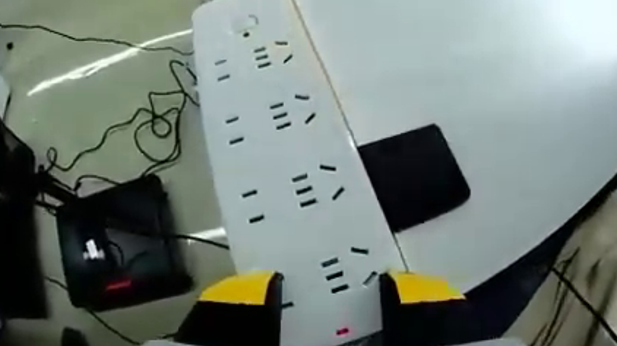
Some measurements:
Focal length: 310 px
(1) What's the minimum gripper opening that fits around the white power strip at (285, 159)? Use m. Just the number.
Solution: 0.07
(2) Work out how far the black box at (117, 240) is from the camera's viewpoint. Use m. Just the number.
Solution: 0.72
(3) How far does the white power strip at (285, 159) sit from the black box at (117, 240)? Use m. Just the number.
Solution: 0.88
